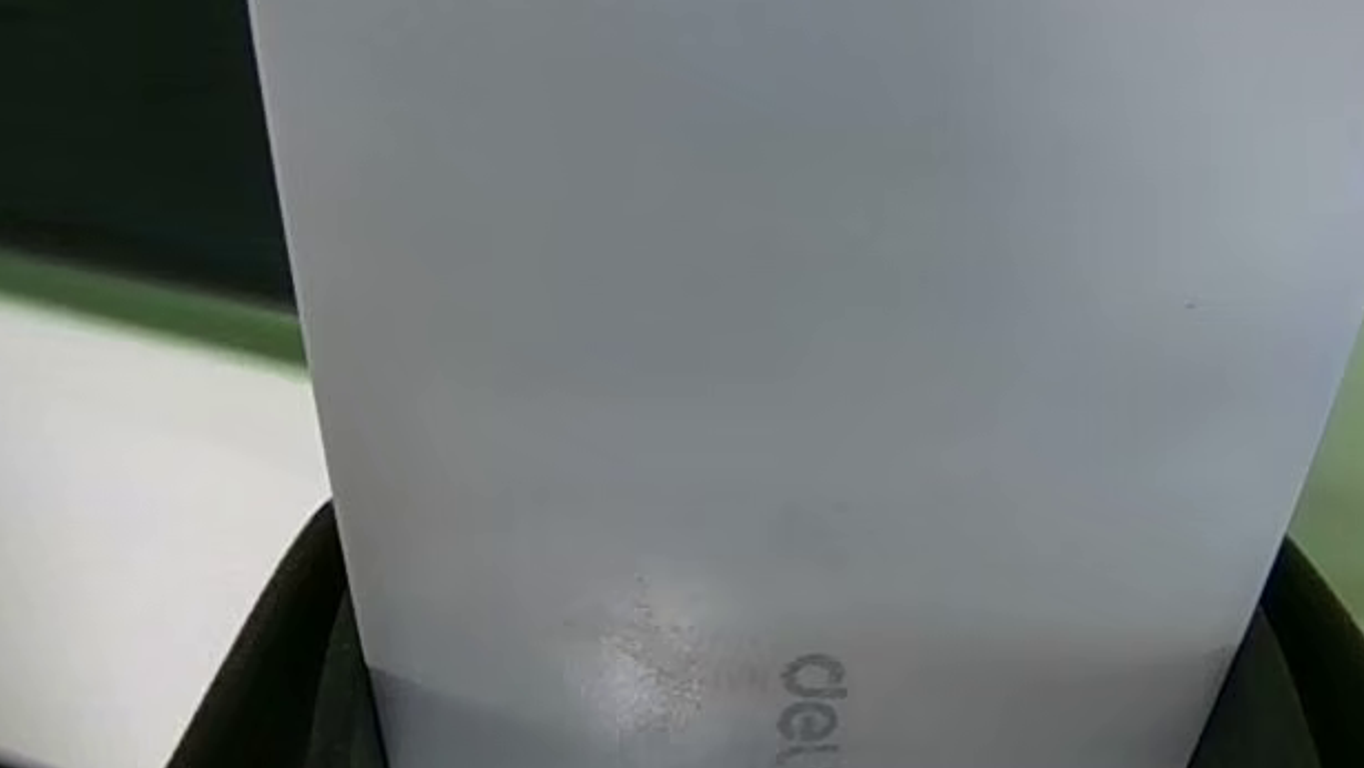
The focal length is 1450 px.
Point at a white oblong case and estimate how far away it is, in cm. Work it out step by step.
Pixel: (857, 327)
Edges: (320, 417), (1327, 417)
Size in pixels = 1327 - 320 = 1007 px
True size ≈ 7.0 cm
Depth = focal length · true size / size in pixels = 1450 · 7.0 / 1007 = 10.1 cm
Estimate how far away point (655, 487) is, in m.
0.106
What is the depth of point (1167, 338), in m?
0.097
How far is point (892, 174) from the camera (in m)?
0.090
